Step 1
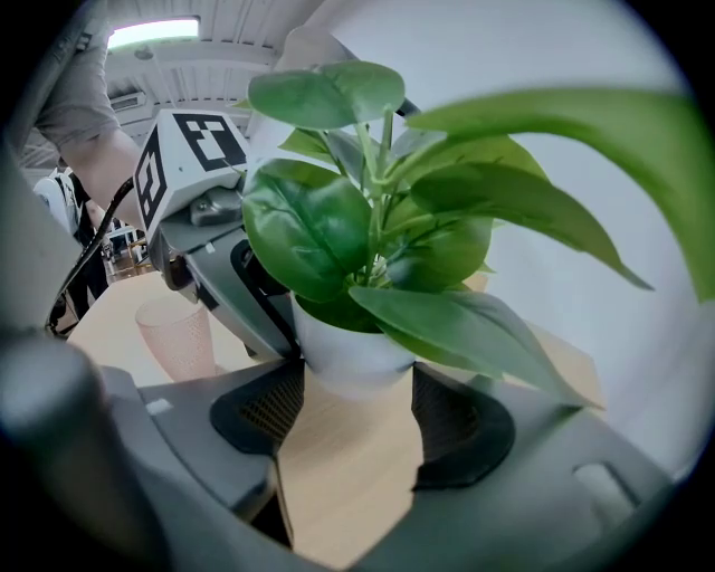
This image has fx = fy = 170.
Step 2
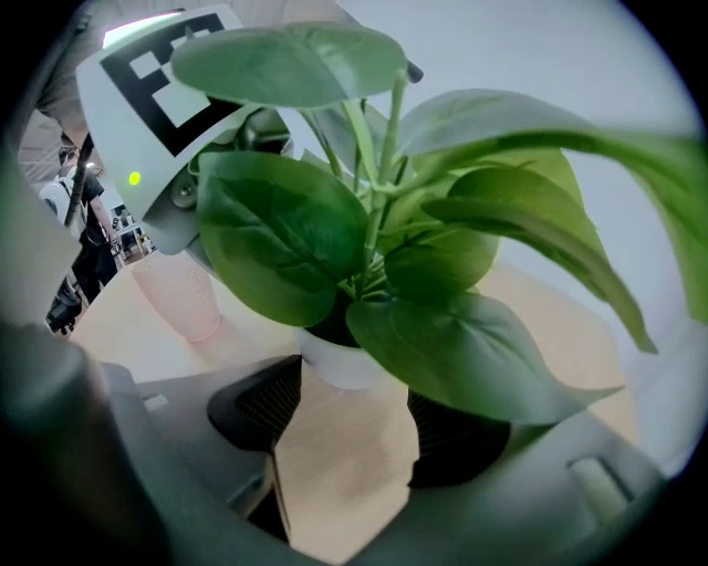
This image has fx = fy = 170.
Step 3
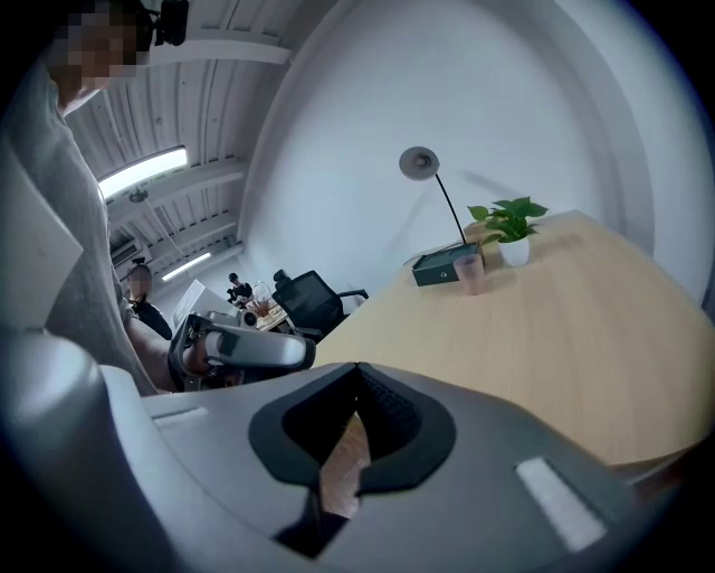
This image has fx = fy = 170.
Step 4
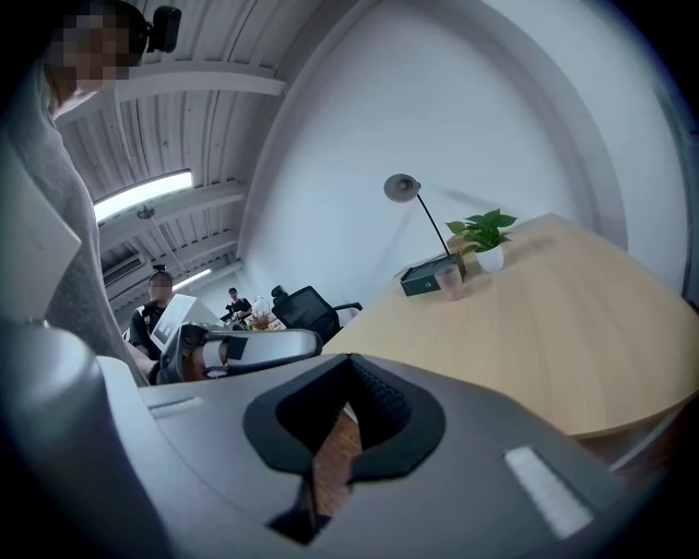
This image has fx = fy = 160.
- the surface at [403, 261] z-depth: 1195 mm
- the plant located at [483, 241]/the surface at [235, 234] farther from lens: the surface at [235, 234]
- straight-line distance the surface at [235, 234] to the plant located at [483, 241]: 4305 mm
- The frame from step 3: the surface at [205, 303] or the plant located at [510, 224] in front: the surface at [205, 303]
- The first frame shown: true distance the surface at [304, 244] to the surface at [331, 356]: 53 mm
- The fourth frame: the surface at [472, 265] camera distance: 585 mm
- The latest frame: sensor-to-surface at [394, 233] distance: 1142 mm
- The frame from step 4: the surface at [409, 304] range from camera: 620 mm
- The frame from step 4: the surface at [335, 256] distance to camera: 1627 mm
